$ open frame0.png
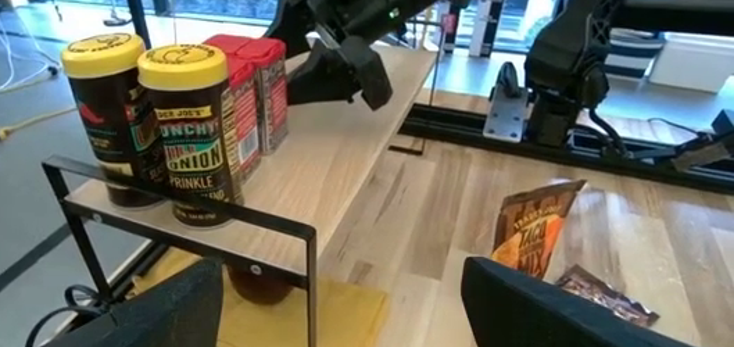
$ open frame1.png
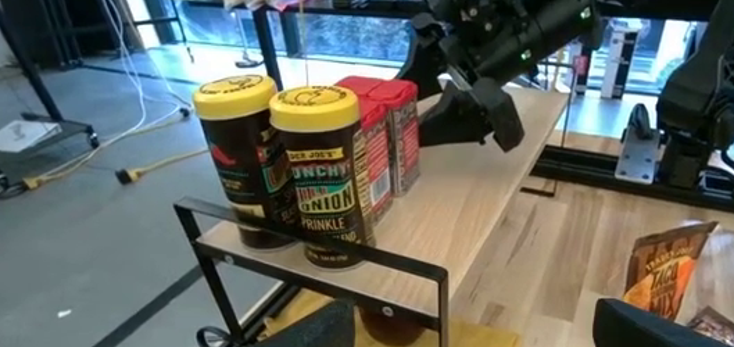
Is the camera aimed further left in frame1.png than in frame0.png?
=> yes
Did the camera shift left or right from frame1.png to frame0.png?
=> right
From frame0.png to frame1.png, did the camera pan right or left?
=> left
